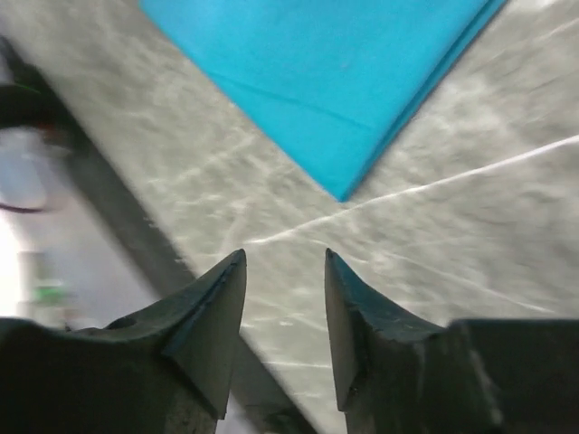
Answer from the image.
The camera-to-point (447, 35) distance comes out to 16 cm.
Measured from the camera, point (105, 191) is 45 cm away.
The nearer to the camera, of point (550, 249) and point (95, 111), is point (550, 249).
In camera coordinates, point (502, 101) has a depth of 17 cm.
